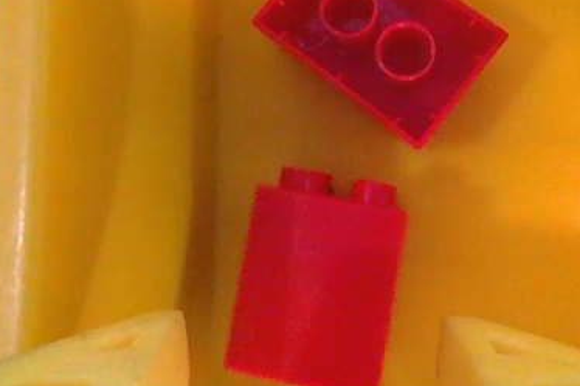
end effector approach offset of the yellow bin at (93, 121):
2.3 centimeters
sideways and up-down end effector shift to the yellow bin at (93, 121):
3.7 centimeters to the left, 2.7 centimeters up
